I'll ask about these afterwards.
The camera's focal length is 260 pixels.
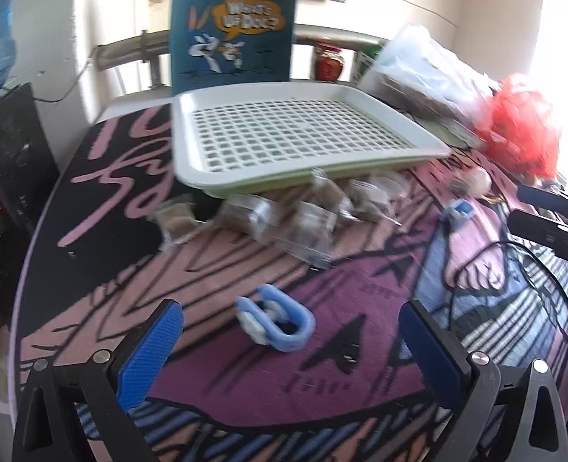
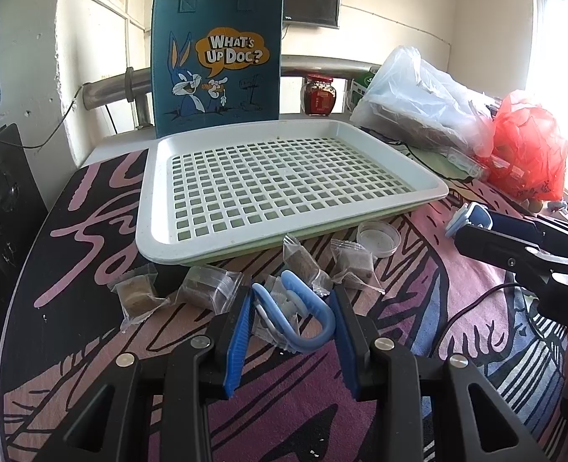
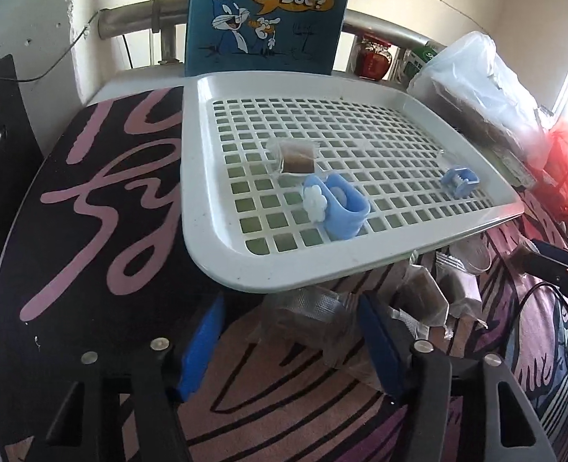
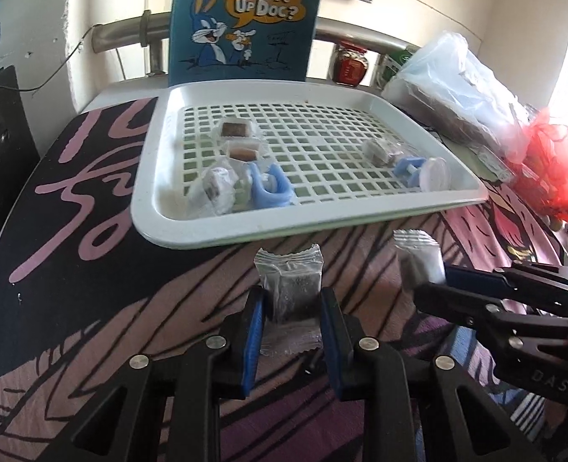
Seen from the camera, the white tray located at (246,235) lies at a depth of 12.5 cm.
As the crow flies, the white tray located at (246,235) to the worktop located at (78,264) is 12.0 cm.
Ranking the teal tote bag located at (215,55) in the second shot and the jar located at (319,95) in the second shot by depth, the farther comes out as the jar.
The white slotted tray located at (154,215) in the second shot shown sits 19.1 cm from the camera.
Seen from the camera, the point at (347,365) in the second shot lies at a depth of 7.8 cm.
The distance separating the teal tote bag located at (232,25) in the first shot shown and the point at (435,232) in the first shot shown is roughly 50.3 cm.
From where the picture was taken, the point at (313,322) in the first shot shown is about 14.6 cm away.
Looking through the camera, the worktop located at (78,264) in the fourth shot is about 12.9 cm away.
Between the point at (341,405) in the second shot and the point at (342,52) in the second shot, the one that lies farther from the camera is the point at (342,52) in the second shot.
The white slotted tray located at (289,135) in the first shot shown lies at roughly 28.9 cm from the camera.
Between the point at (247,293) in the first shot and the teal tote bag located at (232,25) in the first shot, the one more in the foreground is the point at (247,293) in the first shot.
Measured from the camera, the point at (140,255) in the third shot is 13.3 cm away.
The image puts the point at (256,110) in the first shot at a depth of 34.2 cm.
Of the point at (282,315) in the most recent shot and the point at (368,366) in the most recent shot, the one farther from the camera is the point at (282,315) in the most recent shot.
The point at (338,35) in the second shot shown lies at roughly 140.5 cm from the camera.
